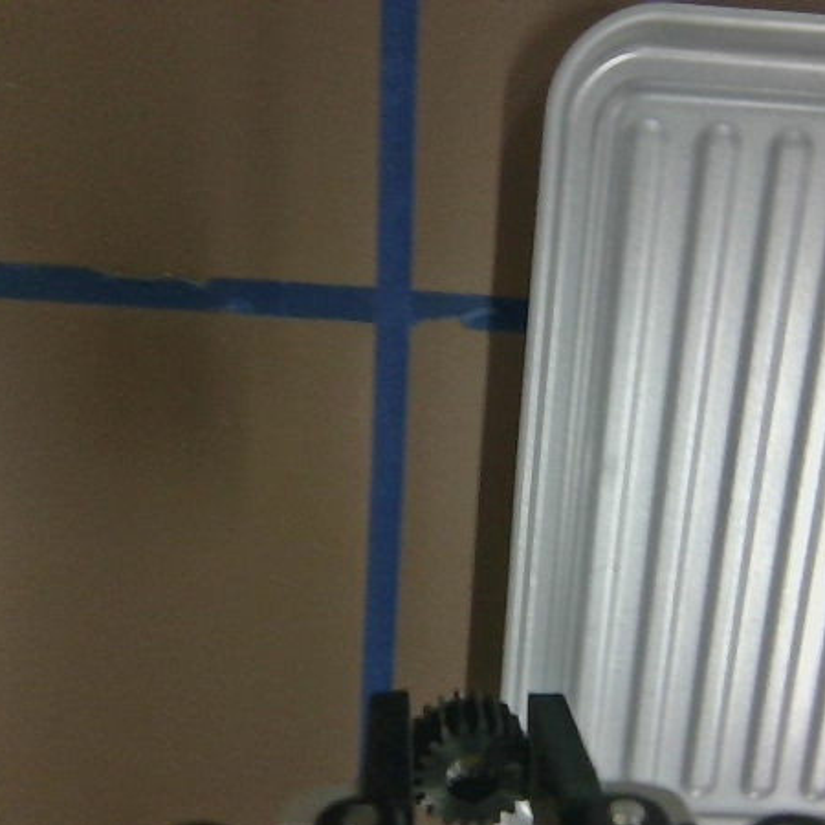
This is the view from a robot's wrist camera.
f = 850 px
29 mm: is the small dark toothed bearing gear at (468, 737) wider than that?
no
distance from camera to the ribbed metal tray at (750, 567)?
Approximately 26.3 cm.
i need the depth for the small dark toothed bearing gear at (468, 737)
It's roughly 14.2 cm from the lens.
